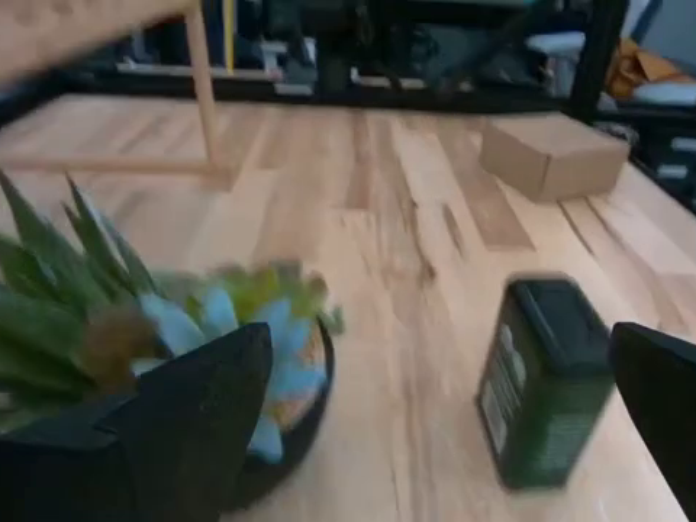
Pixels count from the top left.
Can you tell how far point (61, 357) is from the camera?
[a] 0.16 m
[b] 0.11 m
[a] 0.16 m
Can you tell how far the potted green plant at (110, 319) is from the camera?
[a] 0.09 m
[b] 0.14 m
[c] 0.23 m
[b] 0.14 m
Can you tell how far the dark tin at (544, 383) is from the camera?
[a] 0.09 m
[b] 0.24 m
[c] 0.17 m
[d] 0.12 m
[c] 0.17 m
